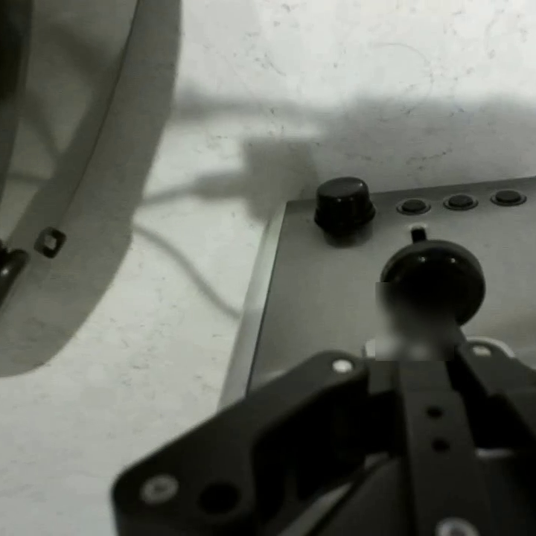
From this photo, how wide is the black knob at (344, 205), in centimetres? 2.7 centimetres.
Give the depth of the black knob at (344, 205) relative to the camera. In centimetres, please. 25.0 centimetres.
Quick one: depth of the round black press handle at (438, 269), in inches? 6.6 inches.
